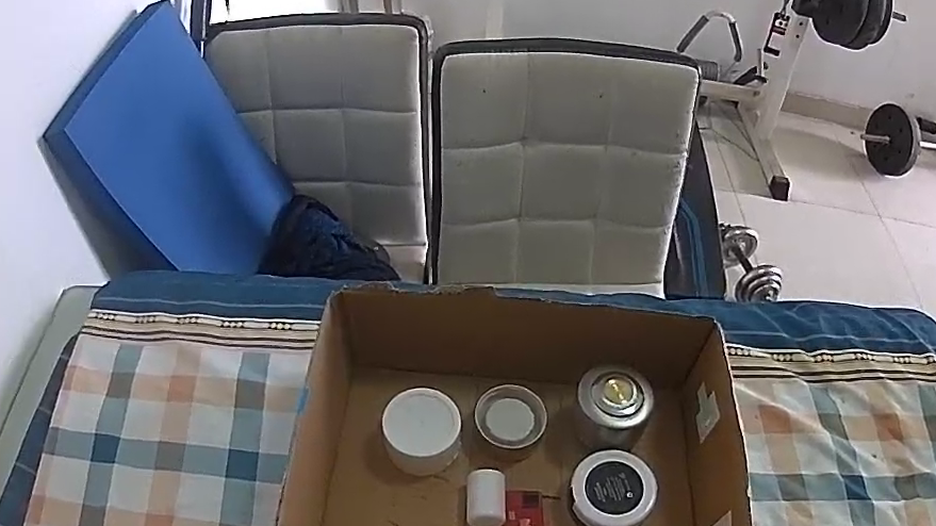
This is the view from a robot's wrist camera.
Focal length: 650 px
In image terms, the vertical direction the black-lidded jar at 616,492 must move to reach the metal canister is up.
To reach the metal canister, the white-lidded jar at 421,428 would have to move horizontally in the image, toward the right.
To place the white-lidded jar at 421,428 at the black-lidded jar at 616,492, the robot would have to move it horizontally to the right in the image.
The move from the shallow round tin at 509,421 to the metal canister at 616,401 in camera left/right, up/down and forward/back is 9.0 centimetres to the right, 1.8 centimetres up and 2.6 centimetres back.
